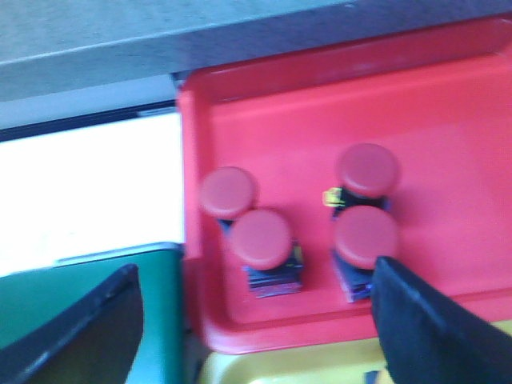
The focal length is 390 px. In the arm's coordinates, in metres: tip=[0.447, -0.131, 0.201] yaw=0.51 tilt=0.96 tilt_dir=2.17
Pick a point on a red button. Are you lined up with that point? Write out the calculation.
Red button: pixel (365, 228)
Going straight down, the gripper lands at: (301, 379)
Offset right in the image ≈ 0.047 m
Offset up in the image ≈ 0.065 m
Image right, in the arm's axes = (cos(yaw), sin(yaw)) = (cos(0.51), sin(0.51)) = (0.873, 0.488)
Image up, in the arm's axes = (-sin(yaw), cos(yaw)) = (-0.488, 0.873)
Move = offset right · image right + offset up · image up = 0.047 · (0.873, 0.488) + 0.065 · (-0.488, 0.873) = (0.009, 0.080) m
Target = tip + move = (0.447, -0.131) + (0.009, 0.080) = (0.456, -0.051) m
Distance to move = √(0.009² + 0.080²) = 0.081 m
Lined up (within 0.02 m)? 0.081 ≥ 0.02, so no
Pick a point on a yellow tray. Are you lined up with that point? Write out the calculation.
Yellow tray: pixel (337, 363)
Going straight down, the gripper lands at: (301, 379)
Offset right in the image ≈ 0.024 m
Offset up in the image ≈ 0.008 m
Image right, in the arm's axes = (cos(yaw), sin(yaw)) = (cos(0.51), sin(0.51)) = (0.873, 0.488)
Image up, in the arm's axes = (-sin(yaw), cos(yaw)) = (-0.488, 0.873)
Move = offset right · image right + offset up · image up = 0.024 · (0.873, 0.488) + 0.008 · (-0.488, 0.873) = (0.017, 0.019) m
Target = tip + move = (0.447, -0.131) + (0.017, 0.019) = (0.464, -0.112) m
Distance to move = √(0.017² + 0.019²) = 0.025 m
Lined up (within 0.02 m)? 0.025 ≥ 0.02, so no
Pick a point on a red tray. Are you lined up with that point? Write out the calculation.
Red tray: pixel (426, 94)
Going straight down, the gripper lands at: (301, 379)
Offset right in the image ≈ 0.133 m
Offset up in the image ≈ 0.232 m
Image right, in the arm's axes = (cos(yaw), sin(yaw)) = (cos(0.51), sin(0.51)) = (0.873, 0.488)
Image up, in the arm's axes = (-sin(yaw), cos(yaw)) = (-0.488, 0.873)
Move = offset right · image right + offset up · image up = 0.133 · (0.873, 0.488) + 0.232 · (-0.488, 0.873) = (0.003, 0.267) m
Target = tip + move = (0.447, -0.131) + (0.003, 0.267) = (0.450, 0.136) m
Distance to move = √(0.003² + 0.267²) = 0.267 m
Lined up (within 0.02 m)? 0.267 ≥ 0.02, so no
